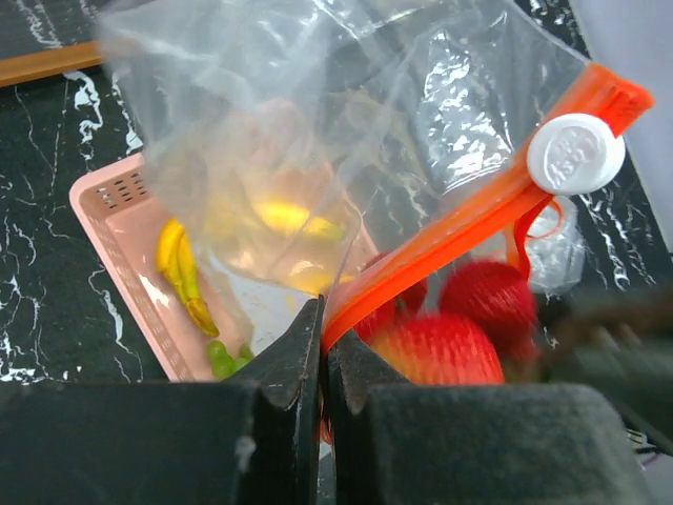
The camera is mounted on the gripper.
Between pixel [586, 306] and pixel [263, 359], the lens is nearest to pixel [263, 359].
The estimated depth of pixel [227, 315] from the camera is 41.2 cm.
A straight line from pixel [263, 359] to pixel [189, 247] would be 29.5 cm long.
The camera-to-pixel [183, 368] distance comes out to 36.8 cm.
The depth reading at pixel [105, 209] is 37.3 cm.
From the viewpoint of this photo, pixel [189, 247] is 36.2 cm away.
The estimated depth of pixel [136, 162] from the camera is 33.3 cm.
